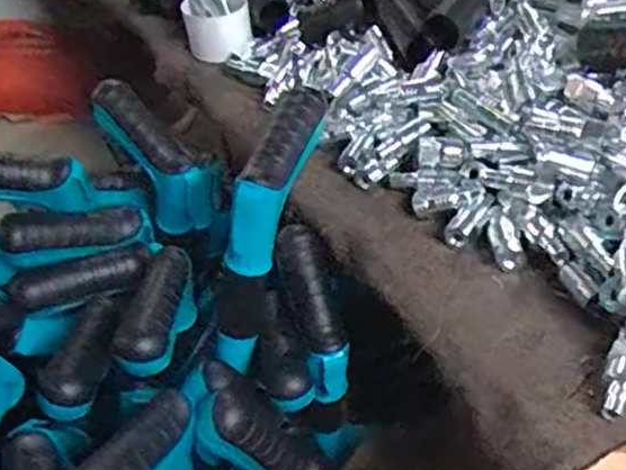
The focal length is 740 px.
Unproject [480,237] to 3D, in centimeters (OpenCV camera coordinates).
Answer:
(11.7, 0.2, 51.5)

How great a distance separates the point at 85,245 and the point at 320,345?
0.210 meters

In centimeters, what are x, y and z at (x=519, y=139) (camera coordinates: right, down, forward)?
(14.9, -6.8, 53.0)

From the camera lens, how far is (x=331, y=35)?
0.691 m

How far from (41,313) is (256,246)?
19.5 cm

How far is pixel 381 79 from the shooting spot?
62.8cm

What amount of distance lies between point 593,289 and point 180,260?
27.8 cm

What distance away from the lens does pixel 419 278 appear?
500 millimetres

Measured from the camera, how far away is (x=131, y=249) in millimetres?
605

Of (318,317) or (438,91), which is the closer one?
(318,317)

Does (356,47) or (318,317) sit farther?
(356,47)

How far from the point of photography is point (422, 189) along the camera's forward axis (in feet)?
1.806

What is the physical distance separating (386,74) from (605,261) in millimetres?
261

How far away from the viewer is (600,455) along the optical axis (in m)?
0.387

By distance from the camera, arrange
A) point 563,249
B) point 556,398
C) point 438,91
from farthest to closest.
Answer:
point 438,91 > point 563,249 > point 556,398

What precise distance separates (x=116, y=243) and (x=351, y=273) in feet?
0.661

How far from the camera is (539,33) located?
0.603 metres

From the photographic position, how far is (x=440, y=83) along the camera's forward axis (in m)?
0.602

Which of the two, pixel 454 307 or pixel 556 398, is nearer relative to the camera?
pixel 556 398

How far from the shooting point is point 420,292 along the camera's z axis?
49.0cm

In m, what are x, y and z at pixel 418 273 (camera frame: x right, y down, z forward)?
(0.072, 0.026, 0.502)

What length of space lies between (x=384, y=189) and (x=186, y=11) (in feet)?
1.084

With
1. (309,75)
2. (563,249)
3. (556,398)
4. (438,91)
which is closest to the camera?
(556,398)
